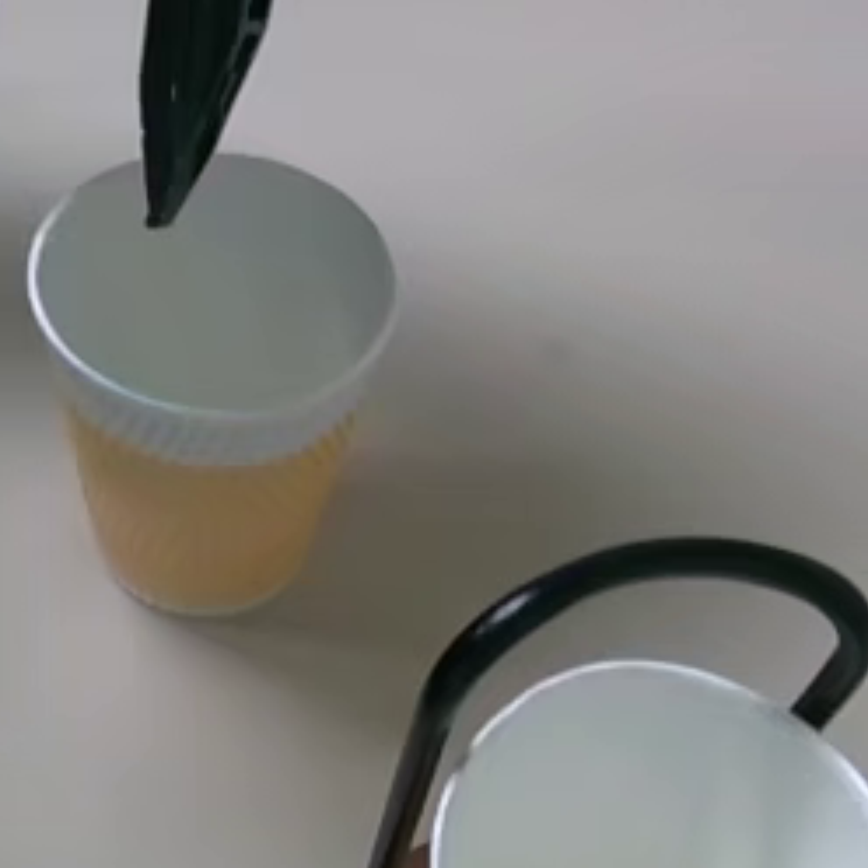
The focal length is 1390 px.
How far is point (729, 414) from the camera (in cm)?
38.4
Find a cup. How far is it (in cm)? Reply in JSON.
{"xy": [218, 337], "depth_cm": 32.6}
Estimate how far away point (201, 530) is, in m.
0.303
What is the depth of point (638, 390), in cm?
38.5
